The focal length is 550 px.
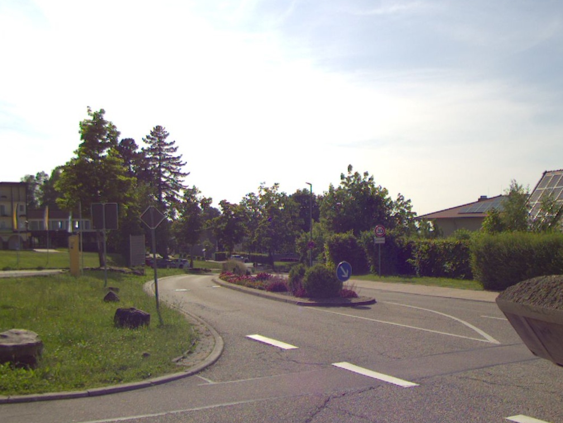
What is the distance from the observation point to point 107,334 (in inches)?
340

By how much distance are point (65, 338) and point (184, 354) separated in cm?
176

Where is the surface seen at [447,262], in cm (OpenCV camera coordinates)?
(941, 281, 3084)

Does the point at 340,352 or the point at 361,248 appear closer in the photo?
the point at 340,352

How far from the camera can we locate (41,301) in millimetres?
12284

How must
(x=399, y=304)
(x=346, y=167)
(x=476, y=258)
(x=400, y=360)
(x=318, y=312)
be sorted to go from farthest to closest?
(x=346, y=167) > (x=476, y=258) > (x=399, y=304) > (x=318, y=312) > (x=400, y=360)

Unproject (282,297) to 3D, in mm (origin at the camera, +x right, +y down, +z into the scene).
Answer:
(22, 2684, 17741)

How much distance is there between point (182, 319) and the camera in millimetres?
10849

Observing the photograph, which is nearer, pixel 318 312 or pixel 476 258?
pixel 318 312

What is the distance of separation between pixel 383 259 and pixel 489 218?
22.0ft

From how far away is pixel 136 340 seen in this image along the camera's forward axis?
8.51m

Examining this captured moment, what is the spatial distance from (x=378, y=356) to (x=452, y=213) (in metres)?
65.7

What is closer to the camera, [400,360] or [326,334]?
[400,360]

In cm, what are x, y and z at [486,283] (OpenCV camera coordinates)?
(821, 273, 2172)

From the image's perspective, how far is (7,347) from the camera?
21.6 ft

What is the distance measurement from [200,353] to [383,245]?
1079 inches

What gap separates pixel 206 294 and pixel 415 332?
10472mm

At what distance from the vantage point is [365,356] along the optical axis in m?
7.93

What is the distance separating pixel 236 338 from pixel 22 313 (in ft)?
14.0

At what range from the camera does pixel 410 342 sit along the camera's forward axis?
9.22 metres

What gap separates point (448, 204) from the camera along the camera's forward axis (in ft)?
245

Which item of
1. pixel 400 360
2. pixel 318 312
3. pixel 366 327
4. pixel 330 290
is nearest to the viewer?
pixel 400 360

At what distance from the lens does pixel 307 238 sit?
47.8m
